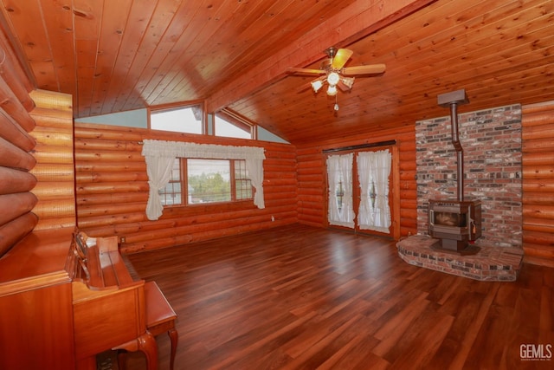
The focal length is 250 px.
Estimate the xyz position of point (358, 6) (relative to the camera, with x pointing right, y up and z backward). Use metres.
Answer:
(0.89, 1.94, -2.73)

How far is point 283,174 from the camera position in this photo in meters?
8.04

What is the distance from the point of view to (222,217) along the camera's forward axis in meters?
6.62

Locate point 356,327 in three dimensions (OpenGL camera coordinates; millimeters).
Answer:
(806, -1453, -2559)

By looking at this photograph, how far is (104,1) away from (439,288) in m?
4.68

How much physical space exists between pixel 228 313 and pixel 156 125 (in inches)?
183

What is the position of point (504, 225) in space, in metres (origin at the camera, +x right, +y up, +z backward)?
(4.05, -0.73, -4.48)

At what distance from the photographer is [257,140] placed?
734cm

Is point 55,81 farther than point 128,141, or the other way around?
point 128,141

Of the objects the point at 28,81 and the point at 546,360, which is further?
the point at 28,81

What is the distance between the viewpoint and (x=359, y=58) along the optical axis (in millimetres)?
3758

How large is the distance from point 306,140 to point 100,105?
5.29 m

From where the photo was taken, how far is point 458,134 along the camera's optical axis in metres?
4.44

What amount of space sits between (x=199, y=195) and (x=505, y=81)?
245 inches

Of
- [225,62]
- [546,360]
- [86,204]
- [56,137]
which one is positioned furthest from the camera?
[86,204]

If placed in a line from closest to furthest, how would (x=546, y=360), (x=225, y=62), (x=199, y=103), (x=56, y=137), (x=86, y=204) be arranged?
(x=546, y=360), (x=56, y=137), (x=225, y=62), (x=86, y=204), (x=199, y=103)

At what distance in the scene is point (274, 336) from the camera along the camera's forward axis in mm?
2451

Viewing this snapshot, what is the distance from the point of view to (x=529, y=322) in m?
2.57

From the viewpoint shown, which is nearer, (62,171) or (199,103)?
(62,171)

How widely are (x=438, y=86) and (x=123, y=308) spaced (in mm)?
5088

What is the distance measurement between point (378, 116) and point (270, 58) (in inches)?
114

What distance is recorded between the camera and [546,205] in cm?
414

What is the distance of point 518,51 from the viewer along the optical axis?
125 inches
